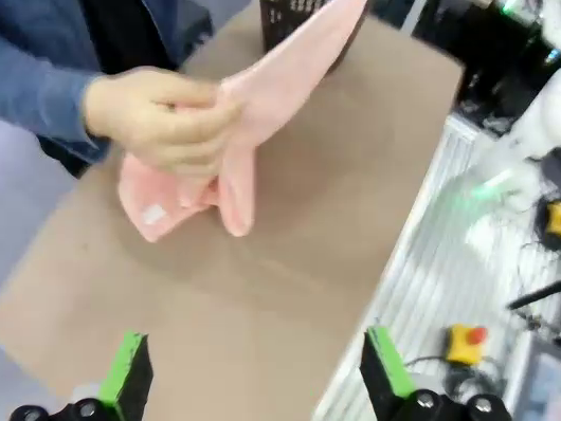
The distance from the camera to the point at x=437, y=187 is 947 millimetres.
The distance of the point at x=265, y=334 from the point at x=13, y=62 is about 569 millimetres.
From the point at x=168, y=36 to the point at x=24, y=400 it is 1524 millimetres.
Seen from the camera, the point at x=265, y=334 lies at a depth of 619 millimetres.
